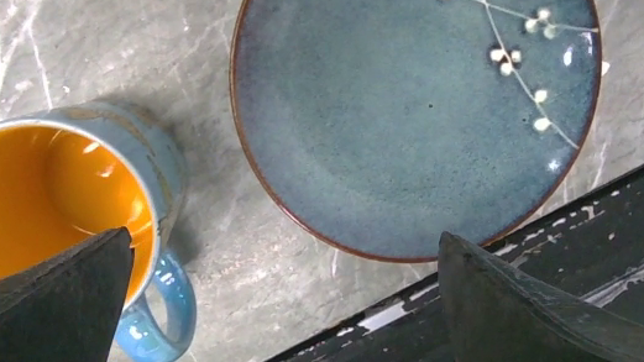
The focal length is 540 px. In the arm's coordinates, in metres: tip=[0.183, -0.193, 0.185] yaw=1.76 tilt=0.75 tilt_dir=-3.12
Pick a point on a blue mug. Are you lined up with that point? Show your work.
Blue mug: at (71, 171)
Where the gripper would land if it went straight down: (252, 171)
Error right in the picture ≈ -0.101 m
Error up in the picture ≈ -0.002 m
Picture right, in the arm's axes = (cos(yaw), sin(yaw)) = (cos(1.76), sin(1.76)) = (-0.188, 0.982)
Picture up, in the arm's axes = (-sin(yaw), cos(yaw)) = (-0.982, -0.188)
Move = error right × picture right + error up × picture up = -0.101 × (-0.188, 0.982) + (-0.002) × (-0.982, -0.188) = (0.021, -0.099) m
Target = tip + move = (0.183, -0.193) + (0.021, -0.099) = (0.204, -0.292) m
Length of the move = √(0.021² + (-0.099)²) = 0.101 m
Lined up (within 0.02 m)? 0.101 ≥ 0.02, so no
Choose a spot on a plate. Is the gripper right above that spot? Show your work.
Plate: at (415, 68)
Where the gripper would land if it went straight down: (252, 171)
Error right in the picture ≈ 0.095 m
Error up in the picture ≈ 0.057 m
Picture right, in the arm's axes = (cos(yaw), sin(yaw)) = (cos(1.76), sin(1.76)) = (-0.188, 0.982)
Picture up, in the arm's axes = (-sin(yaw), cos(yaw)) = (-0.982, -0.188)
Move = error right × picture right + error up × picture up = 0.095 × (-0.188, 0.982) + 0.057 × (-0.982, -0.188) = (-0.074, 0.083) m
Target = tip + move = (0.183, -0.193) + (-0.074, 0.083) = (0.109, -0.110) m
Length of the move = √((-0.074)² + 0.083²) = 0.111 m
Lined up (within 0.02 m)? 0.111 ≥ 0.02, so no
